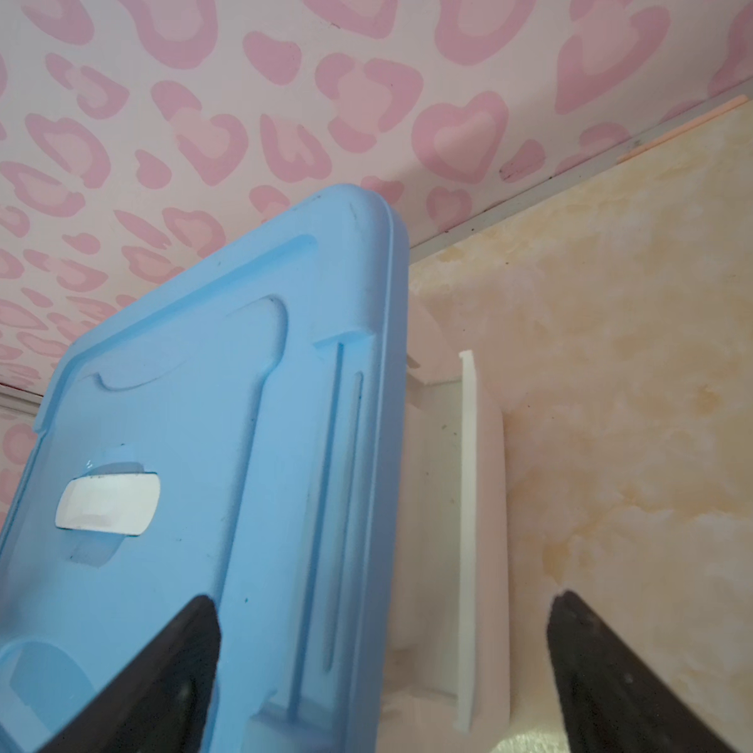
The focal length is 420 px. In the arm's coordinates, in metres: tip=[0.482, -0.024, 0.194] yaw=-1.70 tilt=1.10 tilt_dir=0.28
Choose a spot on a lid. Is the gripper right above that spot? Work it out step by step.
Lid: at (236, 391)
Where the gripper would land: (585, 616)
Error right in the image ≈ -0.069 m
Error up in the image ≈ 0.074 m
Image right, in the arm's axes = (cos(yaw), sin(yaw)) = (cos(-1.70), sin(-1.70)) = (-0.129, -0.992)
Image up, in the arm's axes = (-sin(yaw), cos(yaw)) = (0.992, -0.129)
Move = error right · image right + error up · image up = -0.069 · (-0.129, -0.992) + 0.074 · (0.992, -0.129) = (0.082, 0.059) m
Target = tip + move = (0.482, -0.024) + (0.082, 0.059) = (0.564, 0.035) m
Length of the move = √(0.082² + 0.059²) = 0.101 m
Lined up (within 0.02 m)? 0.101 ≥ 0.02, so no
